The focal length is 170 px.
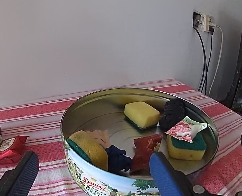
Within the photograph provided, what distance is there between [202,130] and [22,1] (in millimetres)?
506

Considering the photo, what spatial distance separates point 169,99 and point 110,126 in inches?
5.71

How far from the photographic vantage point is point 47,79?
456 millimetres

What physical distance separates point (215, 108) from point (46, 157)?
0.487 metres

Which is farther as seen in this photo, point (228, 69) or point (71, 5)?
point (228, 69)

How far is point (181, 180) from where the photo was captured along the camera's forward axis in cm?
8.1

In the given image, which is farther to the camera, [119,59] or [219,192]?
[119,59]

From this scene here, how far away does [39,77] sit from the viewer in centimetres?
44.2

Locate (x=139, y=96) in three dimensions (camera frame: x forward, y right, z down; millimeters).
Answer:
(412, 44, -5)

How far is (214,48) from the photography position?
2.634 ft

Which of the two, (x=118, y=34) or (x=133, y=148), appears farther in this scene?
(x=118, y=34)

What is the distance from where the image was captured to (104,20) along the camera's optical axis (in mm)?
474

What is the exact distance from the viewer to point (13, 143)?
0.780ft

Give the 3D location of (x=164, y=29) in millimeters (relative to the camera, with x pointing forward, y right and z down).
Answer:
(597, 168, -253)

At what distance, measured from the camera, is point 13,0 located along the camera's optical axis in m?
0.325

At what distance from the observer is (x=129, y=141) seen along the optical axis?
12.63 inches

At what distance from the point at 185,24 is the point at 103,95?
51.3 cm
